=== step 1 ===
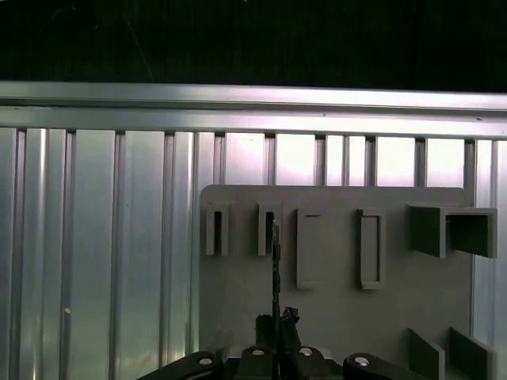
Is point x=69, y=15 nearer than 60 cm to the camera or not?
Nope.
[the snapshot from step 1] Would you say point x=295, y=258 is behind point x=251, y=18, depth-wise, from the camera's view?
Nope.
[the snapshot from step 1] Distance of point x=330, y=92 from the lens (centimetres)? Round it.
24 cm.
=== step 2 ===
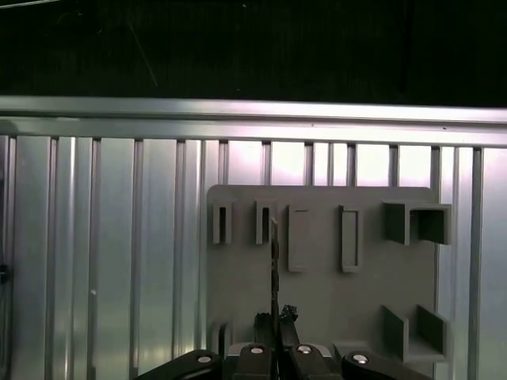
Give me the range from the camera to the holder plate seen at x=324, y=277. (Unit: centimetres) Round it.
28 cm.
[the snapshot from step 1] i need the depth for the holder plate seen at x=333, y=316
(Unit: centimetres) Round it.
24 cm.
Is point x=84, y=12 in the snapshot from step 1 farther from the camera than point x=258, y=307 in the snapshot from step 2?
Yep.
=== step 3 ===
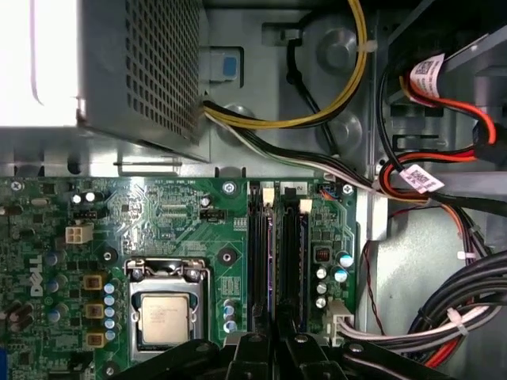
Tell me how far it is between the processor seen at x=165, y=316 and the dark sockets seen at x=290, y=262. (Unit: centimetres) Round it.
8 cm.
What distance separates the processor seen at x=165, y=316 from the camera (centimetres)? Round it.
19 cm.
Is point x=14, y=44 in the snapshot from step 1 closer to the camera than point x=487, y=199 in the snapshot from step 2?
Nope.
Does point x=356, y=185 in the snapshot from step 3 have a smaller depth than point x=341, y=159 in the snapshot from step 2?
Yep.
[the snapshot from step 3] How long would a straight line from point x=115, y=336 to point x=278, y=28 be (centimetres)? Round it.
22 cm.
